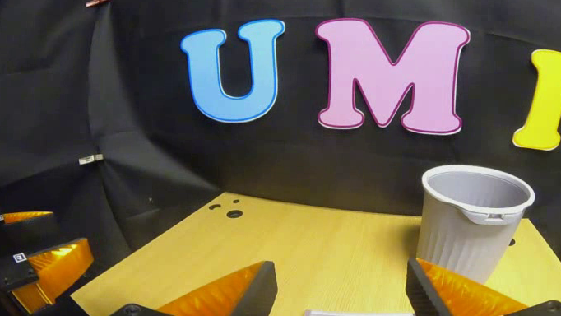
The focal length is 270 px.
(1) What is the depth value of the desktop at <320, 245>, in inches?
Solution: Its depth is about 23.8 inches.
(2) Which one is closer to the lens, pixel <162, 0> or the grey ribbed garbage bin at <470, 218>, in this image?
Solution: The grey ribbed garbage bin at <470, 218> is nearer.
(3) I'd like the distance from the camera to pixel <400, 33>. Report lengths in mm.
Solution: 466 millimetres, roughly.
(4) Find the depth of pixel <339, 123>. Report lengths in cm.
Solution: The camera is 61.3 centimetres from pixel <339, 123>.
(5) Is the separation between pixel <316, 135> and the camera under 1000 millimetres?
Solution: Yes
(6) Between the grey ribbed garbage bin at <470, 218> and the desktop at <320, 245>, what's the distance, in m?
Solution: 0.382 metres
